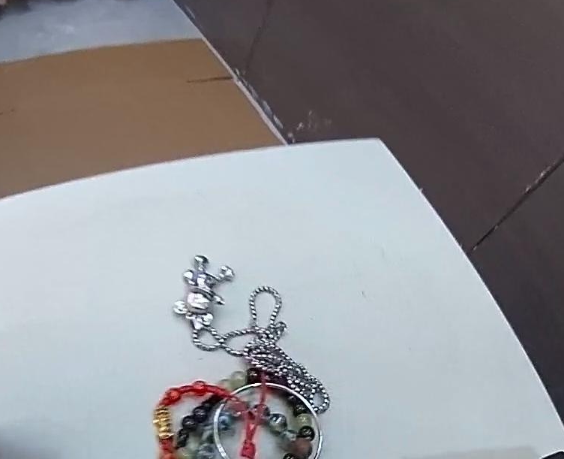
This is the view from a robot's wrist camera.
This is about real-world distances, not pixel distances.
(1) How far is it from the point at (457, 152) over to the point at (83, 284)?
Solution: Around 641 mm, point to point.
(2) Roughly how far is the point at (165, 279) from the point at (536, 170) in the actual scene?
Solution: My estimate is 570 mm.
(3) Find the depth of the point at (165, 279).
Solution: Looks like 238 mm.
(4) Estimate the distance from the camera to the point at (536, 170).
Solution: The camera is 597 mm from the point at (536, 170).
